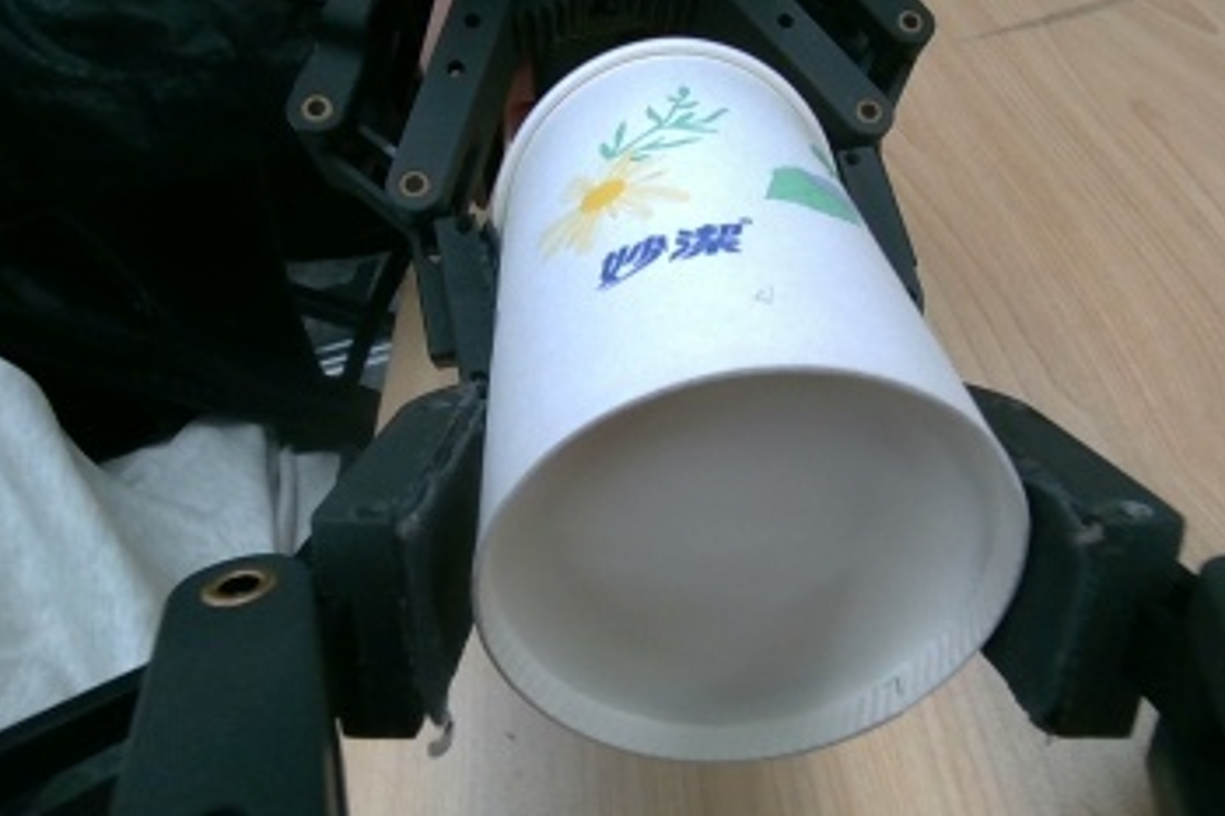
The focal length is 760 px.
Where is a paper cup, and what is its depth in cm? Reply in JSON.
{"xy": [757, 516], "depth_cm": 7.2}
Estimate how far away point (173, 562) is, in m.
0.257
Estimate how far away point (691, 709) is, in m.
0.080
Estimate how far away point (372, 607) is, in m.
0.068
